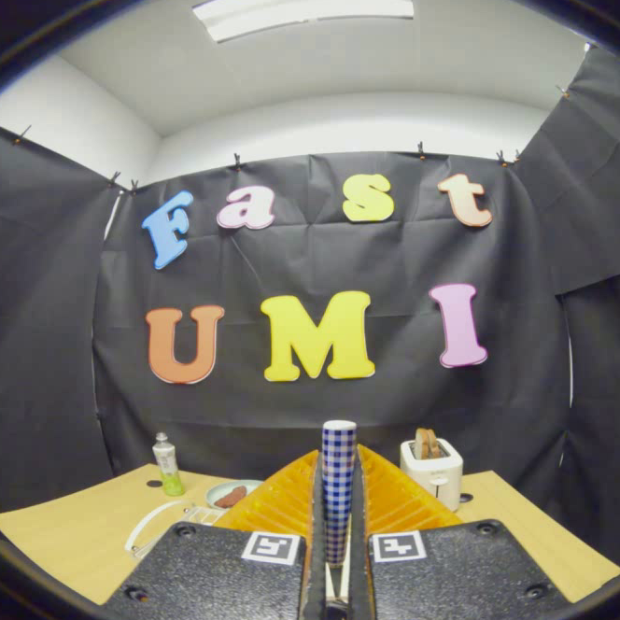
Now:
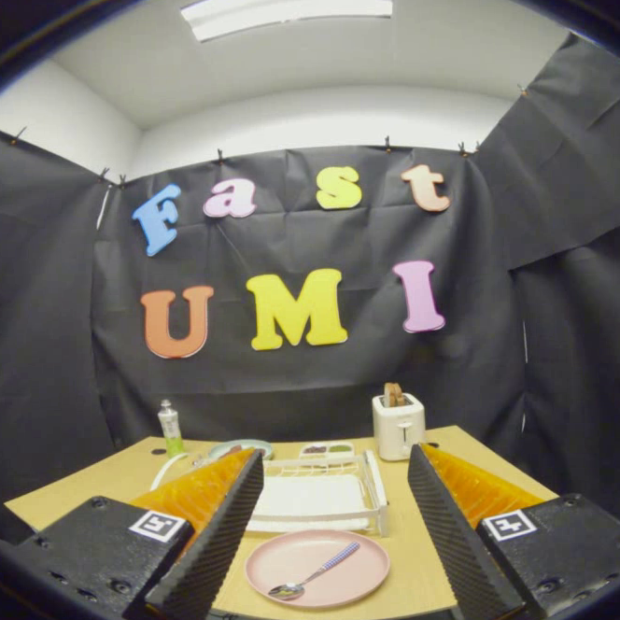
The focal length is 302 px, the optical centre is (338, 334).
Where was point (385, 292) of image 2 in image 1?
[419, 320]
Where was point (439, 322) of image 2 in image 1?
[480, 356]
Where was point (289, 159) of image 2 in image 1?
[313, 165]
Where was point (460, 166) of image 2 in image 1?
[501, 177]
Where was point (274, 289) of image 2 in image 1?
[293, 313]
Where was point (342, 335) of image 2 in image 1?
[368, 368]
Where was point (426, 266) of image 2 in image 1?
[467, 290]
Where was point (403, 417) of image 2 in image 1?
[437, 473]
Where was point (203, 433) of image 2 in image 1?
[208, 468]
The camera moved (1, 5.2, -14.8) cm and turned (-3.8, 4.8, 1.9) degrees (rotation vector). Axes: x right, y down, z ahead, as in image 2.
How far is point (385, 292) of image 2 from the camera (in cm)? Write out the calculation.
Match in image 1: (419, 320)
Lens distortion: too large to triangulate
Depth by eye ≈ 111.3 cm
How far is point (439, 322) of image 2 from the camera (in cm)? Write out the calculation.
Match in image 1: (480, 356)
Lens distortion: too large to triangulate
Depth by eye ≈ 111.3 cm
